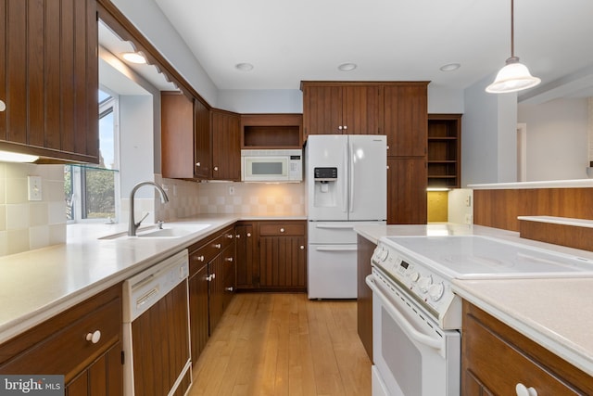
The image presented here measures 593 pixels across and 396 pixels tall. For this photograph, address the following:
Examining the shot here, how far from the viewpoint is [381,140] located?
298 centimetres

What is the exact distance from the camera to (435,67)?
2.97m

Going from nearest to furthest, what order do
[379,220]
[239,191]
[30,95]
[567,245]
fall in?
1. [30,95]
2. [567,245]
3. [379,220]
4. [239,191]

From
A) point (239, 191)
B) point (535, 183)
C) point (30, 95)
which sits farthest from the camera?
point (239, 191)

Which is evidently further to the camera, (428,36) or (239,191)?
(239,191)

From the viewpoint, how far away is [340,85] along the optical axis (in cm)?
327

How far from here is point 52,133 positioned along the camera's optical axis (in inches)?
41.6

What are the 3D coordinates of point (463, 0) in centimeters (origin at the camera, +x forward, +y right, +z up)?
(193, 113, 134)

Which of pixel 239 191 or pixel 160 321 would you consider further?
pixel 239 191

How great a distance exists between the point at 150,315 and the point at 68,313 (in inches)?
19.1

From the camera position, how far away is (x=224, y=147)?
337 cm

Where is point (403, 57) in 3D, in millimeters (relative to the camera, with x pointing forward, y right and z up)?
(2732, 1028, 1353)

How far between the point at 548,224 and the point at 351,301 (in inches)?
80.7

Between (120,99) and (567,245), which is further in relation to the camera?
(120,99)

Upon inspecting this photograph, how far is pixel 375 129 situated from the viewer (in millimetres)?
3293

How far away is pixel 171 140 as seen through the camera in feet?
8.93

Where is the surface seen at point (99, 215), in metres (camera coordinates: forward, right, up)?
(2.32, -1.61, -0.14)

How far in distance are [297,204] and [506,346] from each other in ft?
10.4

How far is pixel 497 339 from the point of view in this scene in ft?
2.27

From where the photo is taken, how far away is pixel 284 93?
11.8 ft

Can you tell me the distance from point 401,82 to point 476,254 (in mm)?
2692

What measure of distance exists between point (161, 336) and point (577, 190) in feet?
6.63

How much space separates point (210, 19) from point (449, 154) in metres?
3.38
